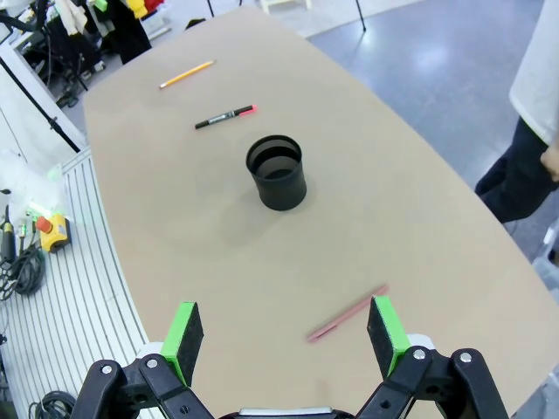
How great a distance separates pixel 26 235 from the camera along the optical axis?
0.704m

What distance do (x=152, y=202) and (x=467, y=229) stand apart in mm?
568

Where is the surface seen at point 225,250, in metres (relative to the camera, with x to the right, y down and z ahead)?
(-0.088, 0.055, 0.510)

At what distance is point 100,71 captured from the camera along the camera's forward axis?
2.394 metres

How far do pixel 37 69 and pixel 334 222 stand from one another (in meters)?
3.471

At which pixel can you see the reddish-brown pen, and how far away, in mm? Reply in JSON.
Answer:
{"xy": [346, 314], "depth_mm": 434}

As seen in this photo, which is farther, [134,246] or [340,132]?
[340,132]

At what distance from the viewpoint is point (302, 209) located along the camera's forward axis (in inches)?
20.50

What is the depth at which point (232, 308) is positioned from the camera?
469 millimetres

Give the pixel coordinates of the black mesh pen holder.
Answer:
(277, 171)

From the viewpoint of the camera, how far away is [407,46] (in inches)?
80.38

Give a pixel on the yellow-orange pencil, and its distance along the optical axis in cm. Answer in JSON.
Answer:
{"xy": [186, 73], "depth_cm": 71.8}

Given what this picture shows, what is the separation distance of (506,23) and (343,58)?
76.94 inches

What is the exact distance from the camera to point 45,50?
222.0 centimetres

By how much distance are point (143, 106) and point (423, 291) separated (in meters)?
0.721

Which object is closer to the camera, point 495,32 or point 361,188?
point 361,188

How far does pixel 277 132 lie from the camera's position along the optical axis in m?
0.597

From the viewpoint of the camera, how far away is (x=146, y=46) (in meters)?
1.680

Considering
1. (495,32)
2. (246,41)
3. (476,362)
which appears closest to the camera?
(476,362)

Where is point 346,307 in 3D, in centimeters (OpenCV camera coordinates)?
(9.8, 13.2, 44.5)
